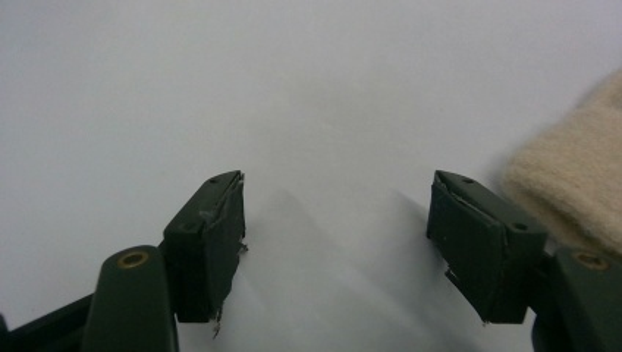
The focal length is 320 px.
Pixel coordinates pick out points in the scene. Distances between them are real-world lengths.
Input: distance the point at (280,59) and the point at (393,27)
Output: approximately 6 centimetres
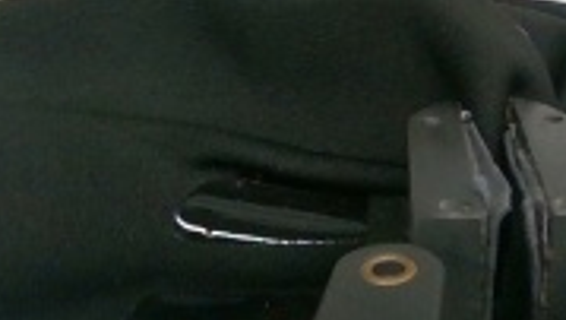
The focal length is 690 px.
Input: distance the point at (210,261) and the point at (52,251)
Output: approximately 2 centimetres
